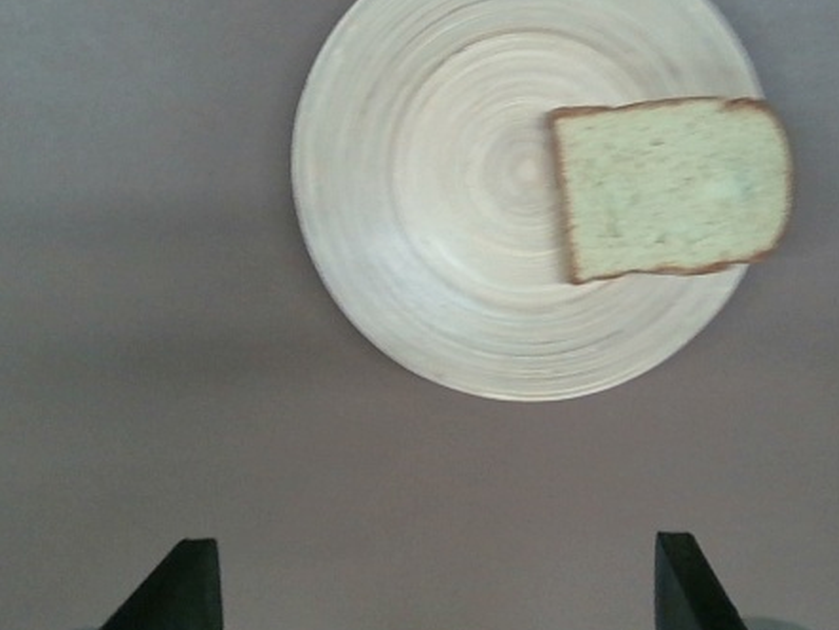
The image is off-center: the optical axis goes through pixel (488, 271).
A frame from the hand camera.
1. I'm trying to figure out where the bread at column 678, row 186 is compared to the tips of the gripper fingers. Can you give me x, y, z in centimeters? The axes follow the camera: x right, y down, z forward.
13.0, -11.6, 29.9
